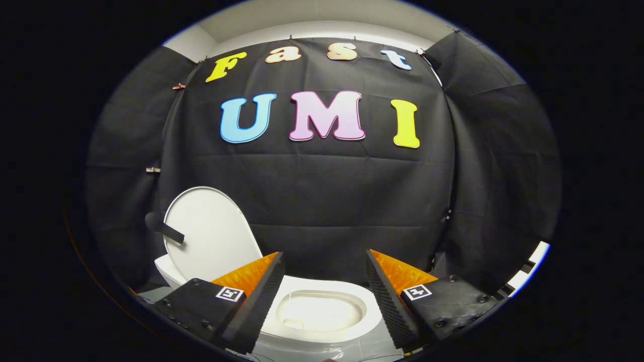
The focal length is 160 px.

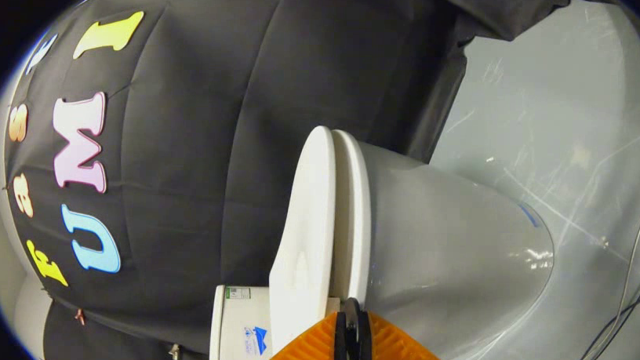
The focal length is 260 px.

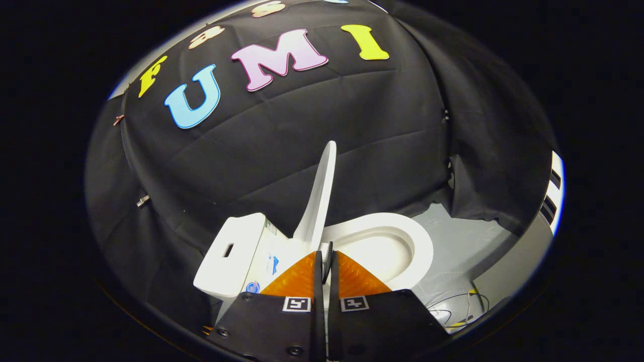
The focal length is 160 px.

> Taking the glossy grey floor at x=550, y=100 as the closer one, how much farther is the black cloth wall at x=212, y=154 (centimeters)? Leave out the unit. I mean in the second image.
33.4
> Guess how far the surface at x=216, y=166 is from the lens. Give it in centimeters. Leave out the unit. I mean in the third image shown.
63.5
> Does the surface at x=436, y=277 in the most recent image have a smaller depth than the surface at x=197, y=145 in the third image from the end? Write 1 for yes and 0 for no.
1
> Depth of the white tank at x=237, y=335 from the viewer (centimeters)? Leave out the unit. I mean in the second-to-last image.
42.5
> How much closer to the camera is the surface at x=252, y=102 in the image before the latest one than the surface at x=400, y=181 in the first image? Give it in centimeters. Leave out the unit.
13.7
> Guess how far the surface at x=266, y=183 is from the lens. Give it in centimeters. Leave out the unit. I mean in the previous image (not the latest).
73.3
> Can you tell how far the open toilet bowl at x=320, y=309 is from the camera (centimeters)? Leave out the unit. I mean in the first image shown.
43.7
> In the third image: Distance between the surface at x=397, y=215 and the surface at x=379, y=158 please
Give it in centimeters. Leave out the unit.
33.8
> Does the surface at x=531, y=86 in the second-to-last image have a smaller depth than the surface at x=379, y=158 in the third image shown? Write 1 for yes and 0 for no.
1
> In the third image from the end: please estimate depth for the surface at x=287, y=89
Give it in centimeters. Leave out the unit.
73.8
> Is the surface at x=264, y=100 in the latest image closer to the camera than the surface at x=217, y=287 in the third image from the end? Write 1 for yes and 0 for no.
0
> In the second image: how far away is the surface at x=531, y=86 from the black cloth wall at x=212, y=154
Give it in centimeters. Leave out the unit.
83.2
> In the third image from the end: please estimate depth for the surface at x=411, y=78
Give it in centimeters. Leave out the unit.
73.1
